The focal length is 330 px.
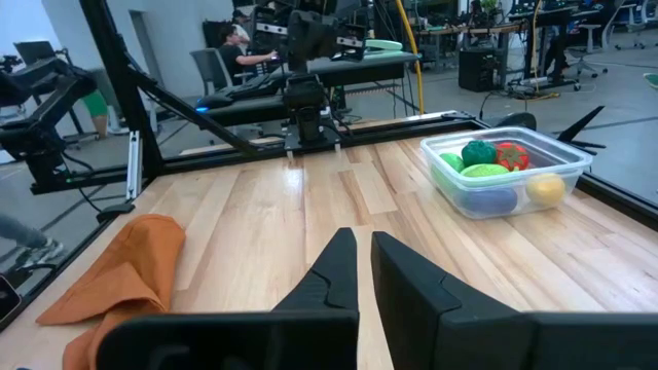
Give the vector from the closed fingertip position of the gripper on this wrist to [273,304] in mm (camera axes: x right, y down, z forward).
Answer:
(-65, 102, 235)

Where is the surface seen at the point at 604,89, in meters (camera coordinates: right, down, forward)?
(3.101, -1.095, 3.693)

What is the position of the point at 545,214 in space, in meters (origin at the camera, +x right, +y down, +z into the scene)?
(0.281, 0.034, 0.425)

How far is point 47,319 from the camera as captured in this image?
1.191ft

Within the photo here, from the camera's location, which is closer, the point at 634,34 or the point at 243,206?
the point at 243,206

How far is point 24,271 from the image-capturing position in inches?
16.16

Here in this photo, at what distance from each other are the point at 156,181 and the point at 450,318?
2.558 feet

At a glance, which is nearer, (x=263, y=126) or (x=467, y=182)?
(x=467, y=182)

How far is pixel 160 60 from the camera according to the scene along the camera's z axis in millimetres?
4979

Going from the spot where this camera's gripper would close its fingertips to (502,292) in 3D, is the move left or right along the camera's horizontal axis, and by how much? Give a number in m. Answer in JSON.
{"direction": "right", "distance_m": 0.159}

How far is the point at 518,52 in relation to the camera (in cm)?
417.8

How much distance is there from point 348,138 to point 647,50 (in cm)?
688.4

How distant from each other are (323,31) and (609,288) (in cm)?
45.6

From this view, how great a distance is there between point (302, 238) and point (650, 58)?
6515mm

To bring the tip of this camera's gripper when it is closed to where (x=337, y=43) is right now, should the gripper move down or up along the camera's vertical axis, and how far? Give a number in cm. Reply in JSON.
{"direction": "up", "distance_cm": 25.6}

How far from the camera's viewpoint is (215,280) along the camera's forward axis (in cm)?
39.4

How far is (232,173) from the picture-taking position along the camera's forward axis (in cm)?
71.3

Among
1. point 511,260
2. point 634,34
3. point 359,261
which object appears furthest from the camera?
point 634,34

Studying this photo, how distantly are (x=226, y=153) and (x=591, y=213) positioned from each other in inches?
27.19

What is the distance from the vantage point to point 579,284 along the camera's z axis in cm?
31.6

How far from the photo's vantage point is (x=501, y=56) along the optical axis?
411.8cm

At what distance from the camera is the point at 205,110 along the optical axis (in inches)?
41.90

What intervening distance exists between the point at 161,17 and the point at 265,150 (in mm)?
5130

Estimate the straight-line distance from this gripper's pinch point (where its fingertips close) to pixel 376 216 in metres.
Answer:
0.374

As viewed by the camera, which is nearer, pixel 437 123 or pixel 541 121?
pixel 437 123

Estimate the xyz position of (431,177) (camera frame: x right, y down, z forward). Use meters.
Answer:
(0.178, -0.018, 0.566)

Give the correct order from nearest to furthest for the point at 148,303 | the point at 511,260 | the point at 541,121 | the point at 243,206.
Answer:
the point at 148,303
the point at 511,260
the point at 243,206
the point at 541,121
